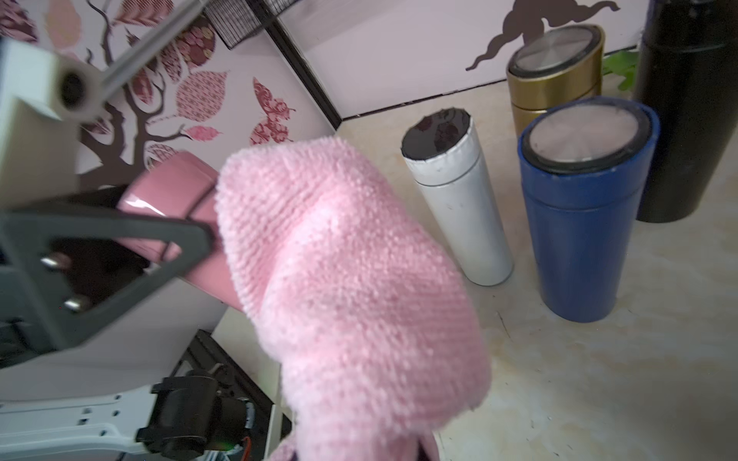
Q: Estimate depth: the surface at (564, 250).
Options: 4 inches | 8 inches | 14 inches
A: 8 inches
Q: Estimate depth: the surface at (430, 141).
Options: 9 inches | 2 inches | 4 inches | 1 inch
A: 9 inches
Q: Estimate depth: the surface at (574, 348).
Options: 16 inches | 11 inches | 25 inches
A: 11 inches
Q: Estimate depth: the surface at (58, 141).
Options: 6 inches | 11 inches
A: 6 inches
